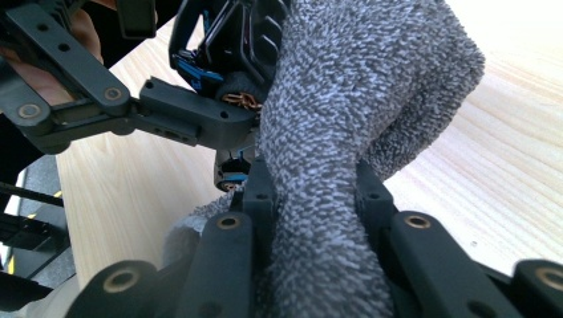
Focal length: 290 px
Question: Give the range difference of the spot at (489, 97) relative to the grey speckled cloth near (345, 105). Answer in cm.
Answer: 14.3 centimetres

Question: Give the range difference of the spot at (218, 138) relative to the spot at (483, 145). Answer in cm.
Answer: -9.9 centimetres

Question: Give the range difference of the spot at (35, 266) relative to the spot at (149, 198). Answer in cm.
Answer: 99.8 centimetres

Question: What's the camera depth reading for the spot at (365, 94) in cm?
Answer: 8.2 centimetres

